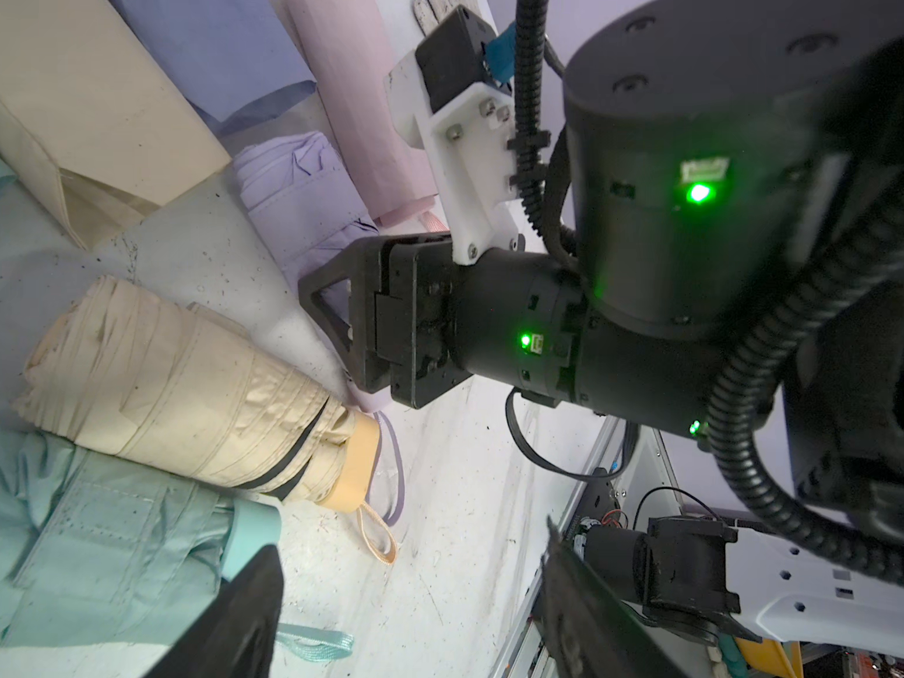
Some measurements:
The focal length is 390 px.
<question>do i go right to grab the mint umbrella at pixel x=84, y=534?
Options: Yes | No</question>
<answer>No</answer>
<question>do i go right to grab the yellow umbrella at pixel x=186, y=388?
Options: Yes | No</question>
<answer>No</answer>
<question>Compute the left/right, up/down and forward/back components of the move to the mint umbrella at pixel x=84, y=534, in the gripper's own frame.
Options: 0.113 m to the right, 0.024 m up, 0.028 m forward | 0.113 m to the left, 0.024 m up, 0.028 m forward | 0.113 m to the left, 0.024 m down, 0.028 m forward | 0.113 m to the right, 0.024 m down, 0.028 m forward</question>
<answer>0.113 m to the left, 0.024 m down, 0.028 m forward</answer>
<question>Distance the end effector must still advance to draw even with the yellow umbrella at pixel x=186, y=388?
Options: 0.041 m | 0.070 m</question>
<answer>0.070 m</answer>
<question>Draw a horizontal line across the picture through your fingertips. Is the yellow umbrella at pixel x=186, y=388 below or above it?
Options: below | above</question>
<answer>above</answer>
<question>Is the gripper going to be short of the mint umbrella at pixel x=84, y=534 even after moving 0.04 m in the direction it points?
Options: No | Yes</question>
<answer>No</answer>
